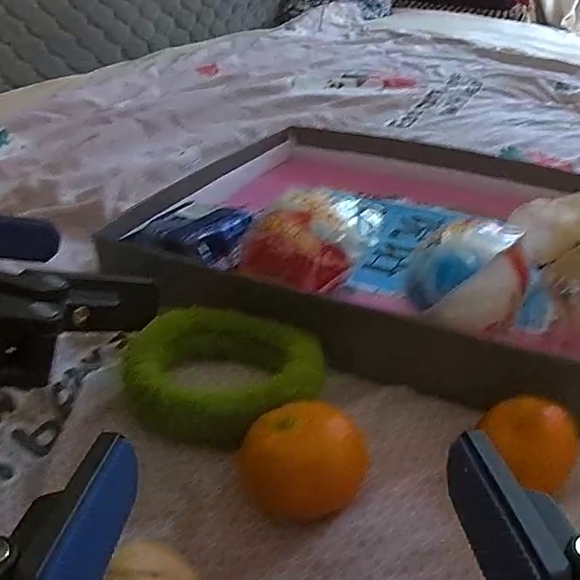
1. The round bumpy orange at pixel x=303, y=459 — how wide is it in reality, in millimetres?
40 mm
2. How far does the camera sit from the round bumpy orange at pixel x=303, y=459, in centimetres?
15.7 cm
